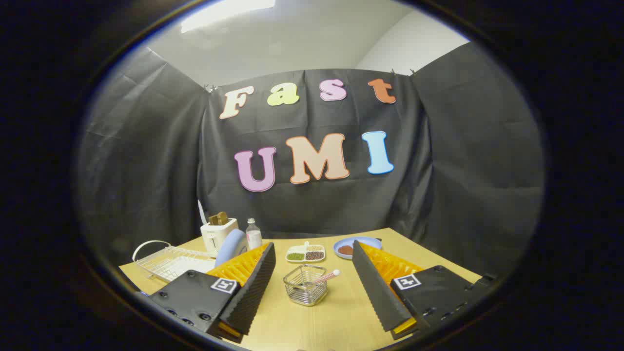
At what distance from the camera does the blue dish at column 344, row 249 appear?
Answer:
I'd estimate 59.8 cm.
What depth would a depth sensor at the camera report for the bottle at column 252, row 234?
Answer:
57.6 cm or so.
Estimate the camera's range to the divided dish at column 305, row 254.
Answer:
59.2 cm.
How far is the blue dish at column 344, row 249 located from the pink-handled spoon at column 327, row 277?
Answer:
roughly 39.0 cm
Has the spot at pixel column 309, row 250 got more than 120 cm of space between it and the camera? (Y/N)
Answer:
N.
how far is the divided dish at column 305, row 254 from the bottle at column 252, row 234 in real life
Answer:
I'd say 23.3 cm.
